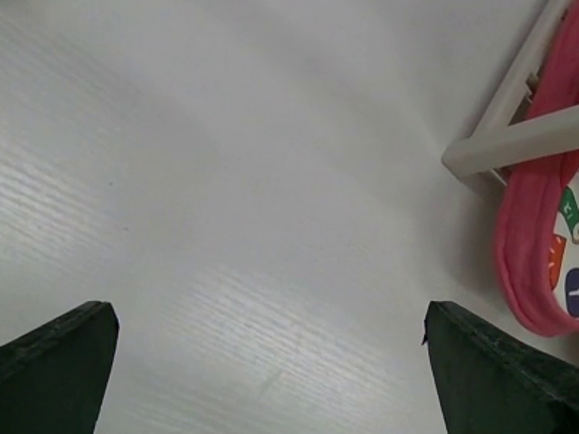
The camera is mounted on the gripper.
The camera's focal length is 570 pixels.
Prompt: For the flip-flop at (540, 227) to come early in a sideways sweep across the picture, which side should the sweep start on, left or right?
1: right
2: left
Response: 1: right

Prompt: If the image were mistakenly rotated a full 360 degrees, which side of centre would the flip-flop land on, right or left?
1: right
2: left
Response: 1: right

